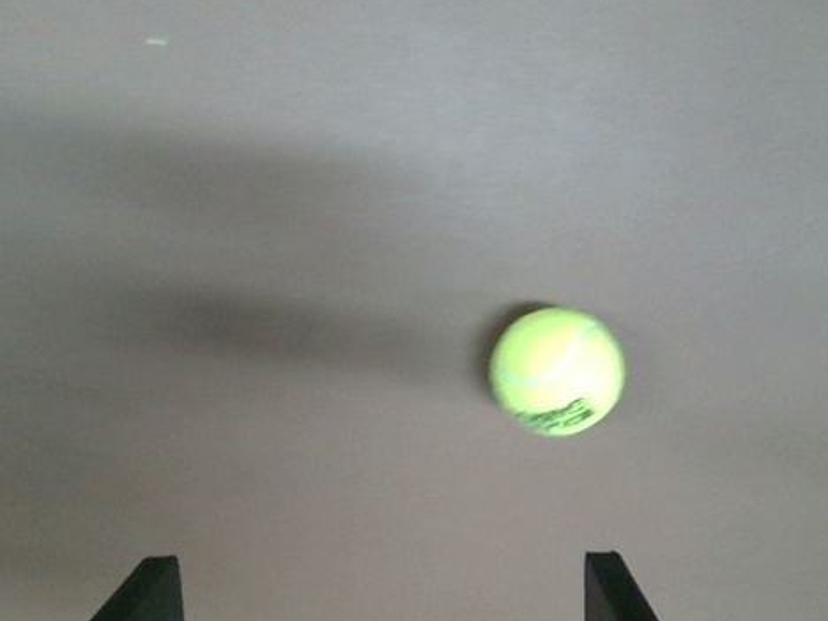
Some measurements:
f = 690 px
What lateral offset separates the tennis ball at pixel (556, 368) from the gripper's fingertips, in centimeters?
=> Looks like 7.8cm right.
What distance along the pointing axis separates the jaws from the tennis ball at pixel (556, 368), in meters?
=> About 0.192m, forward only.
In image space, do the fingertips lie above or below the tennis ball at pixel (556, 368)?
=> In the image, the fingertips are below the tennis ball at pixel (556, 368).
